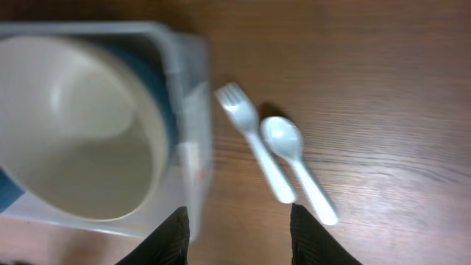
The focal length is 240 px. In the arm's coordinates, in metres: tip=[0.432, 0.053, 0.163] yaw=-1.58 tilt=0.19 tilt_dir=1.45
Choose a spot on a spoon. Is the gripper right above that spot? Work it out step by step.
Spoon: at (280, 132)
Where the gripper would land: (264, 101)
Offset right in the image ≈ 0.018 m
Offset up in the image ≈ -0.030 m
Image right, in the arm's axes = (cos(yaw), sin(yaw)) = (cos(-1.58), sin(-1.58)) = (-0.009, -1.000)
Image up, in the arm's axes = (-sin(yaw), cos(yaw)) = (1.000, -0.009)
Move = offset right × image right + offset up × image up = 0.018 × (-0.009, -1.000) + (-0.030) × (1.000, -0.009) = (-0.030, -0.018) m
New position = tip + move = (0.432, 0.053) + (-0.030, -0.018) = (0.402, 0.035) m
Distance to move = √((-0.030)² + (-0.018)²) = 0.035 m
Lined up (within 0.02 m)? 0.035 ≥ 0.02, so no
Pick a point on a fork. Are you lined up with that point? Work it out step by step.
Fork: at (238, 106)
Where the gripper would land: (264, 101)
Offset right in the image ≈ -0.028 m
Offset up in the image ≈ -0.006 m
Image right, in the arm's axes = (cos(yaw), sin(yaw)) = (cos(-1.58), sin(-1.58)) = (-0.009, -1.000)
Image up, in the arm's axes = (-sin(yaw), cos(yaw)) = (1.000, -0.009)
Move = offset right × image right + offset up × image up = -0.028 × (-0.009, -1.000) + (-0.006) × (1.000, -0.009) = (-0.006, 0.028) m
New position = tip + move = (0.432, 0.053) + (-0.006, 0.028) = (0.426, 0.081) m
Distance to move = √((-0.006)² + 0.028²) = 0.029 m
Lined up (within 0.02 m)? 0.029 ≥ 0.02, so no
